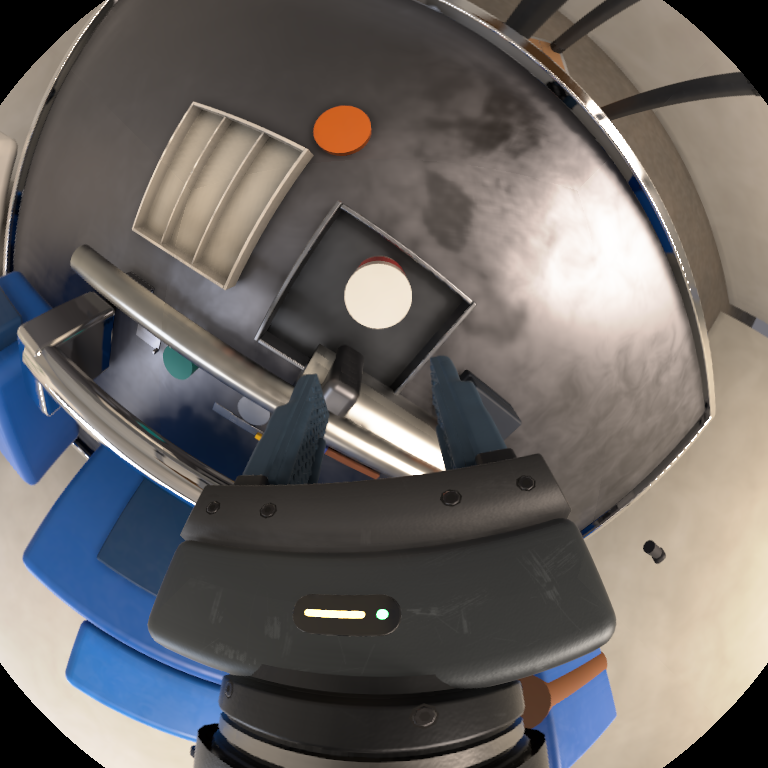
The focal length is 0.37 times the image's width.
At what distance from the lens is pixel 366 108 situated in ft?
0.67

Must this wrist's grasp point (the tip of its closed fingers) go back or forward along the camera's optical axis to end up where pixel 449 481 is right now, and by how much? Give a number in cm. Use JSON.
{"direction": "back", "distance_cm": 9.1}

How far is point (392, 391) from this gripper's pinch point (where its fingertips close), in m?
0.19

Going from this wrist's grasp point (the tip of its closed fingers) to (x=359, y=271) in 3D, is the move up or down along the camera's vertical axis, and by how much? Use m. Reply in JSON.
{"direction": "up", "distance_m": 0.089}

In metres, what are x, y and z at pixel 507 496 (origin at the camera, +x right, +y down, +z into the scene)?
(0.027, 0.024, 0.055)

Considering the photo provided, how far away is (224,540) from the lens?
53mm

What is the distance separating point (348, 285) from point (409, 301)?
0.165ft

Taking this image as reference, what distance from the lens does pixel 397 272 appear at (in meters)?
0.21

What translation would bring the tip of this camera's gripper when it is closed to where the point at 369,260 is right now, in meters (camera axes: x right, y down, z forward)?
(-0.009, -0.112, 0.086)

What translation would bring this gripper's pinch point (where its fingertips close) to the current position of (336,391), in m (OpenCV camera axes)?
(-0.040, 0.005, 0.109)

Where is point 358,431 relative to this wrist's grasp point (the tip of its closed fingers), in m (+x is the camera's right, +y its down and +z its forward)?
(-0.021, 0.045, 0.126)

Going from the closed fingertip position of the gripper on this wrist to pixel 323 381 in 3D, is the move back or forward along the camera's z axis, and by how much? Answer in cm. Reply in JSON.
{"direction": "forward", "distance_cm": 13.2}

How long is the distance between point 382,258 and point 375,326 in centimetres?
7.0

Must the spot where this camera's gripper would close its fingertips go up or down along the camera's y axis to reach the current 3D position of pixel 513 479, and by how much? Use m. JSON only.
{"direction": "down", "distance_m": 0.020}

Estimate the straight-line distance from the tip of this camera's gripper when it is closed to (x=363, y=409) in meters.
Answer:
0.15

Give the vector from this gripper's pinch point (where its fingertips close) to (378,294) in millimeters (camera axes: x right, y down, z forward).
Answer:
(0, -73, 66)

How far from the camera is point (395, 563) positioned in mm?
46

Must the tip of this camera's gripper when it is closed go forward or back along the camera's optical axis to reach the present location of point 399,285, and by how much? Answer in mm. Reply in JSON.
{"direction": "forward", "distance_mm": 63}

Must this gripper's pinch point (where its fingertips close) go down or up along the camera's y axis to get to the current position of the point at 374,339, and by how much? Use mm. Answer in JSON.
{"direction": "up", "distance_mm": 54}

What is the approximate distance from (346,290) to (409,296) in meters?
0.05
